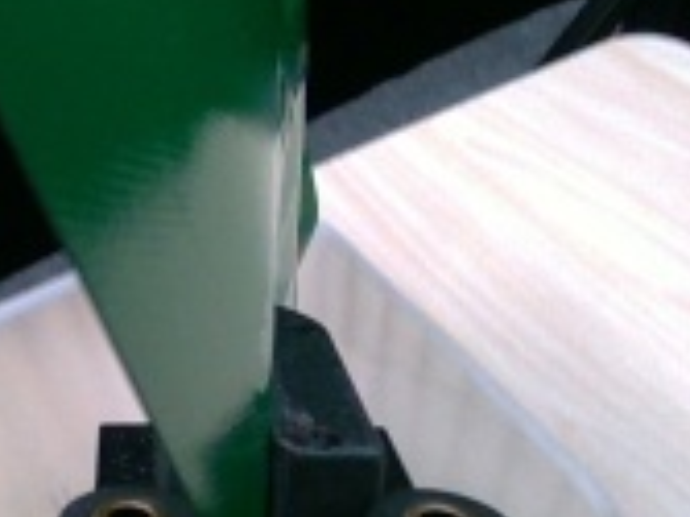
Relative to the camera, the bin near x=485, y=411 sits at a depth of 21.1 centimeters.
The camera's distance to the spot at pixel x=663, y=188 comes out to 38.9 centimeters.
Between the spot at pixel x=382, y=465 and the spot at pixel x=506, y=415, the more distant from the lens is the spot at pixel x=506, y=415.
The camera's distance to the spot at pixel x=605, y=378 comes out to 32.1 centimeters.
